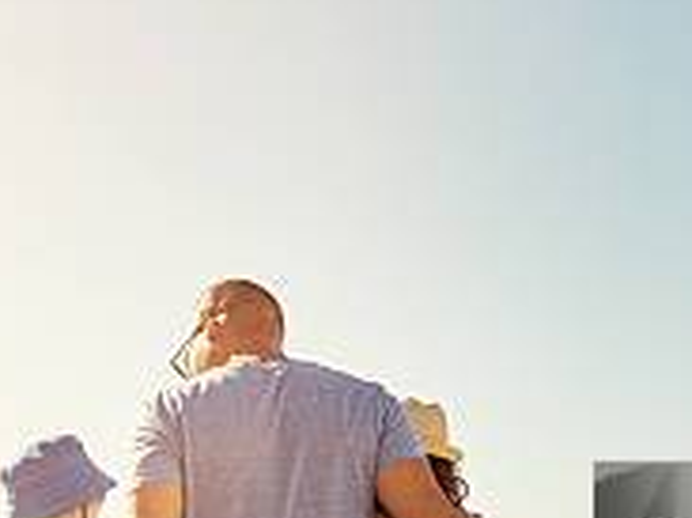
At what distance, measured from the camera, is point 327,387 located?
4.92 meters

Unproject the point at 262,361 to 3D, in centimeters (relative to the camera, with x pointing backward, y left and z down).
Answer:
(-502, 25, 31)

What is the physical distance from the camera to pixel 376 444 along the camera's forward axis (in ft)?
16.2

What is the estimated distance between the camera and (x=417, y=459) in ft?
16.2

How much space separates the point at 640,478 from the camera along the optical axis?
10.1 meters

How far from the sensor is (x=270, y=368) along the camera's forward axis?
4.95 m

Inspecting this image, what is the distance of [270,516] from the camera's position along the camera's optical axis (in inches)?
191

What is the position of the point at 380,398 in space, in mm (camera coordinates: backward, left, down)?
(-4954, -103, 424)

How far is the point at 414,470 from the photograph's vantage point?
490cm

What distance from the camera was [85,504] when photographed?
16.9ft

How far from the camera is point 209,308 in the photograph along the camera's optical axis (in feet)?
17.0
